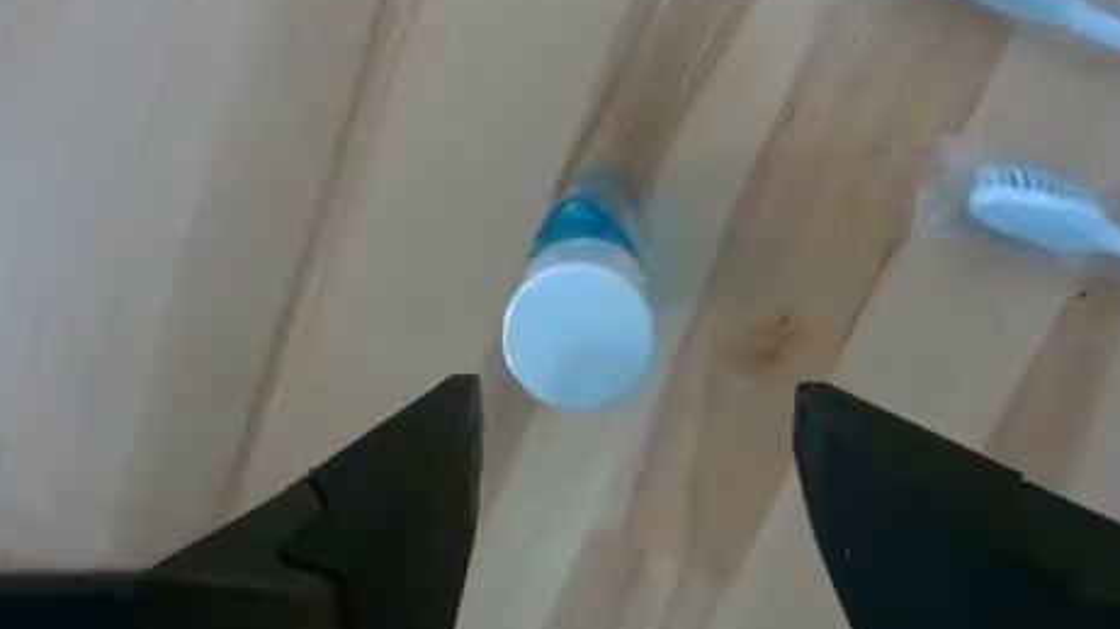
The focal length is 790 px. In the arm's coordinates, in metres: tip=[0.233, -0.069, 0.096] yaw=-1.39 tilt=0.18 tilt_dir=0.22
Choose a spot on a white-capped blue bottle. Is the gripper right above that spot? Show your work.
White-capped blue bottle: pixel (579, 324)
Spot straight below the gripper: (636, 395)
Offset right in the image ~ -0.008 m
Offset up in the image ~ 0.011 m
Image right, in the arm's axes = (cos(yaw), sin(yaw)) = (cos(-1.39), sin(-1.39)) = (0.180, -0.984)
Image up, in the arm's axes = (-sin(yaw), cos(yaw)) = (0.984, 0.180)
Move = offset right * image right + offset up * image up = -0.008 * (0.180, -0.984) + 0.011 * (0.984, 0.180) = (0.009, 0.010) m
New position = tip + move = (0.233, -0.069) + (0.009, 0.010) = (0.242, -0.059) m
Length of the move = sqrt(0.009**2 + 0.010**2) = 0.013 m
Lined up (within 0.02 m)? 0.013 < 0.02, so yes
